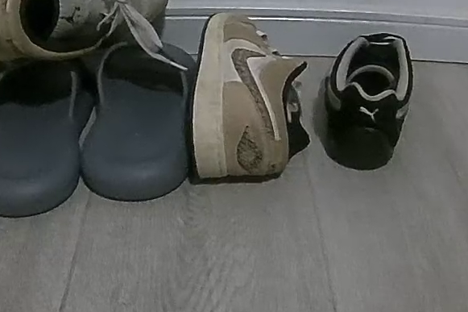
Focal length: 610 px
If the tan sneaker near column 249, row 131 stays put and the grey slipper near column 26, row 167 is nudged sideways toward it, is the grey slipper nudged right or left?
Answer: right
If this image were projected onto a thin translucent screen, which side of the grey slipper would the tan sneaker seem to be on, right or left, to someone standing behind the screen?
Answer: left
